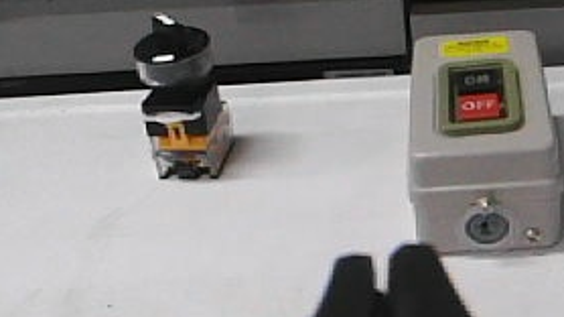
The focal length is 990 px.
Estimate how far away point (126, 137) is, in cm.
50.9
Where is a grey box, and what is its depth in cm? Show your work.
Pixel: (483, 145)
Endpoints: (408, 147), (558, 139)
Size in the image = sqrt((558 - 408)^2 + (147 - 139)^2) = 150 px
True size: about 5.7 cm
Depth = focal length * true size / size in the image = 990 * 5.7 / 150 = 37.6 cm
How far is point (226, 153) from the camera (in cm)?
47.4
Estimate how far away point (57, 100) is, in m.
0.55
